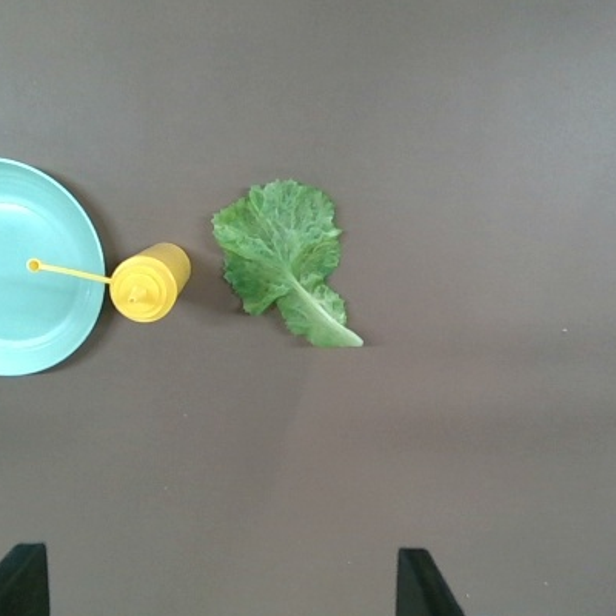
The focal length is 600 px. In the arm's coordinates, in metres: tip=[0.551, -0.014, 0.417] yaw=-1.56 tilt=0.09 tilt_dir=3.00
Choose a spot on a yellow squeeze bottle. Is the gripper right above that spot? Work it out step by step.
Yellow squeeze bottle: pixel (148, 281)
Spot straight below the gripper: (257, 316)
Error right in the picture ≈ -0.072 m
Error up in the picture ≈ 0.051 m
Picture right, in the arm's axes = (cos(yaw), sin(yaw)) = (cos(-1.56), sin(-1.56)) = (0.011, -1.000)
Picture up, in the arm's axes = (-sin(yaw), cos(yaw)) = (1.000, 0.011)
Move = error right × picture right + error up × picture up = -0.072 × (0.011, -1.000) + 0.051 × (1.000, 0.011) = (0.050, 0.073) m
Target = tip + move = (0.551, -0.014) + (0.050, 0.073) = (0.601, 0.059) m
Length of the move = √(0.050² + 0.073²) = 0.088 m
Lined up (within 0.02 m)? 0.088 ≥ 0.02, so no
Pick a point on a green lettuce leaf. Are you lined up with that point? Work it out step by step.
Green lettuce leaf: pixel (282, 256)
Spot straight below the gripper: (257, 316)
Error right in the picture ≈ 0.024 m
Error up in the picture ≈ 0.059 m
Picture right, in the arm's axes = (cos(yaw), sin(yaw)) = (cos(-1.56), sin(-1.56)) = (0.011, -1.000)
Picture up, in the arm's axes = (-sin(yaw), cos(yaw)) = (1.000, 0.011)
Move = error right × picture right + error up × picture up = 0.024 × (0.011, -1.000) + 0.059 × (1.000, 0.011) = (0.059, -0.023) m
Target = tip + move = (0.551, -0.014) + (0.059, -0.023) = (0.610, -0.037) m
Length of the move = √(0.059² + (-0.023)²) = 0.063 m
Lined up (within 0.02 m)? 0.063 ≥ 0.02, so no
